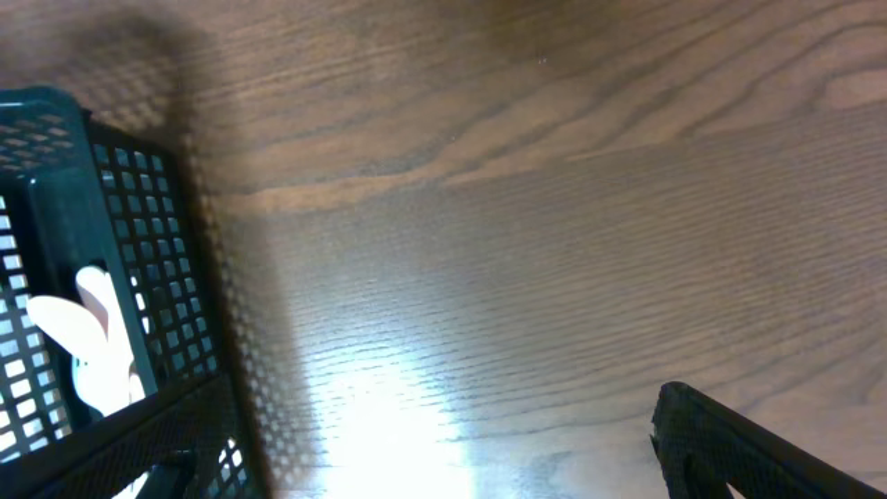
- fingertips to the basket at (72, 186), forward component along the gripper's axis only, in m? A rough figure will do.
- 0.20 m or so.
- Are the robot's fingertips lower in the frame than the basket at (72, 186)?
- Yes.
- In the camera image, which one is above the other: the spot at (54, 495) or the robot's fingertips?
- In the camera image, the robot's fingertips are above the spot at (54, 495).
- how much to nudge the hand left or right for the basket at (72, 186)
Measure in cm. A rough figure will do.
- Roughly 23 cm left for the basket at (72, 186).
